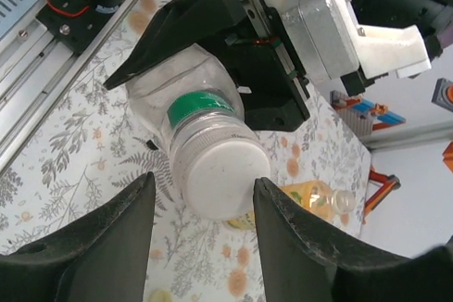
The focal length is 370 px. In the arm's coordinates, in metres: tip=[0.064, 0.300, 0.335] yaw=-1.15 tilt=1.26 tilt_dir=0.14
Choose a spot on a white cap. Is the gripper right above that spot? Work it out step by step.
White cap: pixel (230, 171)
Where the gripper would land: (203, 184)
Error right in the image ~ 0.003 m
Error up in the image ~ 0.004 m
Image right, in the arm's axes = (cos(yaw), sin(yaw)) = (cos(-1.15), sin(-1.15)) = (0.408, -0.913)
Image up, in the arm's axes = (-sin(yaw), cos(yaw)) = (0.913, 0.408)
Move = error right * image right + error up * image up = 0.003 * (0.408, -0.913) + 0.004 * (0.913, 0.408) = (0.005, -0.001) m
Target = tip + move = (0.064, 0.300) + (0.005, -0.001) = (0.069, 0.299) m
Distance to move = sqrt(0.005**2 + (-0.001)**2) = 0.005 m
Lined up (within 0.02 m)? 0.005 < 0.02, so yes
